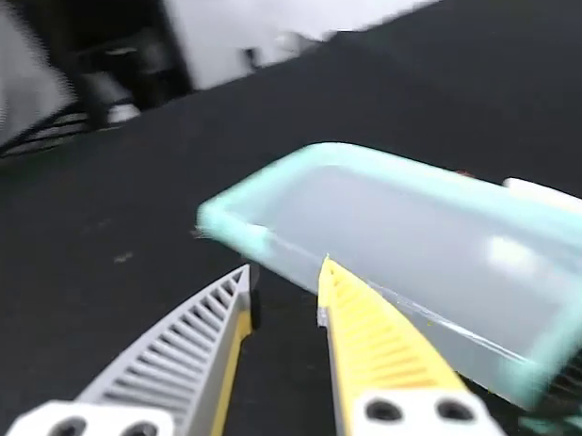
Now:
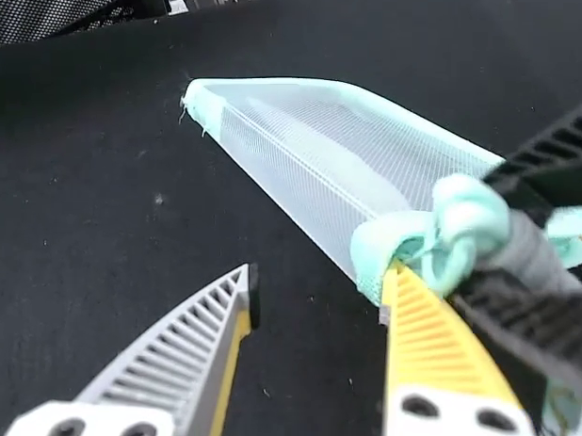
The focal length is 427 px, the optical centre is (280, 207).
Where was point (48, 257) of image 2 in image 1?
[28, 334]
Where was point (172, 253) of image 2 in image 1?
[143, 304]
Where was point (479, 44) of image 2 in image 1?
[388, 92]
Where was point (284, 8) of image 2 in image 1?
[223, 103]
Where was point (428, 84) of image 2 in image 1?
[351, 128]
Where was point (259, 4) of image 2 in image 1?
[202, 104]
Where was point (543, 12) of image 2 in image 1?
[436, 58]
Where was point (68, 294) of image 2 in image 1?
[47, 361]
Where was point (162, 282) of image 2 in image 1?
[135, 330]
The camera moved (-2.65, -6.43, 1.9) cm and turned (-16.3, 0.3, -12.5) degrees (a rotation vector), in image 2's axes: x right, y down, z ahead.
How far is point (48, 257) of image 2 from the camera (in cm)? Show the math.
Same point in image 1: (28, 334)
Lens distortion: small
Corrected for the turn = (28, 334) rotated by (16.3, -0.3, 12.5) degrees = (23, 154)
Disparity in y = 154 - 257 = -103 px
Pixels from centre = 154 - 207 = -53 px
Depth = (focal length * move down - pixels from centre * move ahead) / disparity = (427 * (-6.43) - (-53) * 1.9) / (-103) = (-2745.61 - (-100.7)) / (-103) = -2644.91 / (-103) = 25.7 cm
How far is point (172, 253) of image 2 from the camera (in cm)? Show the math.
Same point in image 1: (143, 304)
Lens distortion: small
Corrected for the turn = (143, 304) rotated by (16.3, -0.3, 12.5) degrees = (138, 150)
Disparity in y = 150 - 253 = -103 px
Pixels from centre = 150 - 207 = -57 px
Depth = (focal length * move down - pixels from centre * move ahead) / disparity = (427 * (-6.43) - (-57) * 1.9) / (-103) = (-2745.61 - (-108.3)) / (-103) = -2637.31 / (-103) = 25.6 cm
